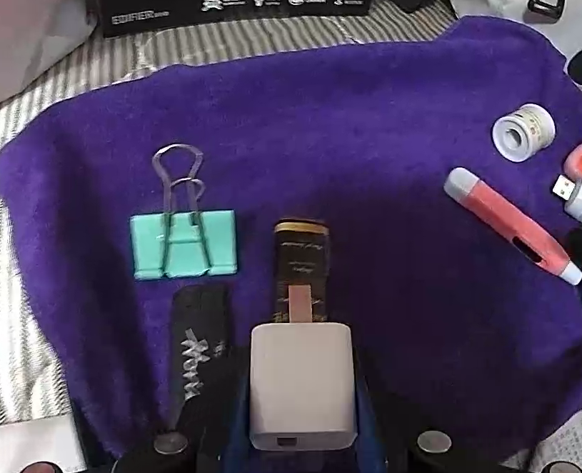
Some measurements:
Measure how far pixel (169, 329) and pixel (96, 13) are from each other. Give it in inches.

Approx. 9.7in.

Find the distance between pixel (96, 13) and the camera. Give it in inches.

Approx. 10.6in.

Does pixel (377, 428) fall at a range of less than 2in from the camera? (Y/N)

N.

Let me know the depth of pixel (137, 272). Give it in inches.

Approx. 6.8in.

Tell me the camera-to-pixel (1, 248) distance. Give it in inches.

Approx. 7.2in.

